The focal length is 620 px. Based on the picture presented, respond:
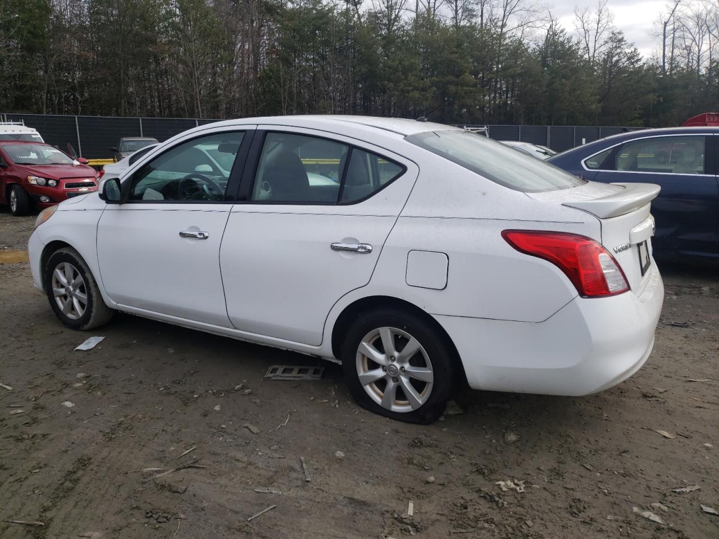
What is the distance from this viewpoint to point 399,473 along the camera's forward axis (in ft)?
9.87

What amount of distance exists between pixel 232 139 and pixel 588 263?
7.89ft

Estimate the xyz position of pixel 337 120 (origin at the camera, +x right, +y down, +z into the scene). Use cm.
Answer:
(-13, -91, 378)

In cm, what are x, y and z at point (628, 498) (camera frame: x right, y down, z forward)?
(121, 103, 278)

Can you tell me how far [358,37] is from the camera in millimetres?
38281

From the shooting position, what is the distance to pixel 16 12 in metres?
30.1

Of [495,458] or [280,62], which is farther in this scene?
[280,62]

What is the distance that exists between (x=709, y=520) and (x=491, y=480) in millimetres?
917

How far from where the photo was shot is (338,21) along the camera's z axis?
126 ft

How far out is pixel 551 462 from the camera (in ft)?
10.1

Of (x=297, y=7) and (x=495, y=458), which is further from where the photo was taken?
(x=297, y=7)

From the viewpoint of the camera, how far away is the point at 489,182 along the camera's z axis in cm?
314

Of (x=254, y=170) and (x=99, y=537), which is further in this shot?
(x=254, y=170)

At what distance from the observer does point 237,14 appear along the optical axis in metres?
39.4

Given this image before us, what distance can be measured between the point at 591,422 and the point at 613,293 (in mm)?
950

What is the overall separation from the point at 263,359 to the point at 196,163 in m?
1.47

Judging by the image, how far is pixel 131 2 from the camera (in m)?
33.0

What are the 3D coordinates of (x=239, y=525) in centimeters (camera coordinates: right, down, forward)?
(-51, 109, 262)

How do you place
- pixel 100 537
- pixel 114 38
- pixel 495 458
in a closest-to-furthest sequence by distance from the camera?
pixel 100 537 < pixel 495 458 < pixel 114 38

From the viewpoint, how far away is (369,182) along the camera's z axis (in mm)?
3441

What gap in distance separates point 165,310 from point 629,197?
307 cm

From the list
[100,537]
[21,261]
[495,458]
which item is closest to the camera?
[100,537]

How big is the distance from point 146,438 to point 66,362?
1479 mm
